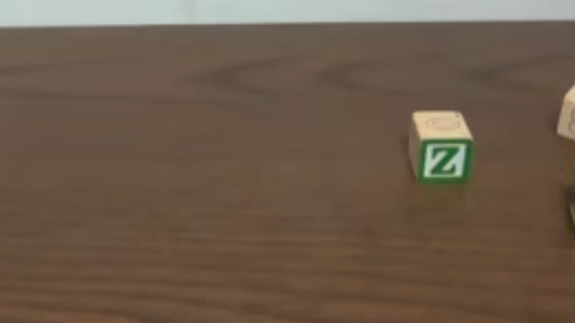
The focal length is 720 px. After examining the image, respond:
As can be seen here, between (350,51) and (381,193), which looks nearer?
(381,193)

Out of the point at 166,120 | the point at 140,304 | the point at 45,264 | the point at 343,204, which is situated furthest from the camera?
the point at 166,120

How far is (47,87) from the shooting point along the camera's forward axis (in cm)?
51.2

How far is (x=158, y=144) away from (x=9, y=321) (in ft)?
0.507

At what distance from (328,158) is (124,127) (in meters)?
0.135

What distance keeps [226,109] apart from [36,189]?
13.7 cm

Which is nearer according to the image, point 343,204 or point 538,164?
point 343,204

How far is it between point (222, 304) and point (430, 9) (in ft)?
1.185

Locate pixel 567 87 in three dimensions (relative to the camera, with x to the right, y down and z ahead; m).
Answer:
(0.199, -0.053, 0.511)

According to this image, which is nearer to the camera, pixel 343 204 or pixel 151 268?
pixel 151 268

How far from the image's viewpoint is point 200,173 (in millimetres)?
422

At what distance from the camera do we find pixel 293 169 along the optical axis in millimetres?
427

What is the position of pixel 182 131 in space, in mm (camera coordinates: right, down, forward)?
(-68, -19, 463)

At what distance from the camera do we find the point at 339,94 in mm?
502

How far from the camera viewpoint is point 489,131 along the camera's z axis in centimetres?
46.2

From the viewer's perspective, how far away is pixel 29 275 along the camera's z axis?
0.350 meters

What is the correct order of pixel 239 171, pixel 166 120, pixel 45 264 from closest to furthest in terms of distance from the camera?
pixel 45 264
pixel 239 171
pixel 166 120

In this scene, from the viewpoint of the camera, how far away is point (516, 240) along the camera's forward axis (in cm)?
37.3

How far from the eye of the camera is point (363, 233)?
37.8 cm

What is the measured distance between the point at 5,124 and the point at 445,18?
0.360m

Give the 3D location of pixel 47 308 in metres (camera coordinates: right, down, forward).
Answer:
(-0.111, 0.068, 0.332)

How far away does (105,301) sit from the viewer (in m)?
0.336

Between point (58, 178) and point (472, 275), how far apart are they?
0.237 meters
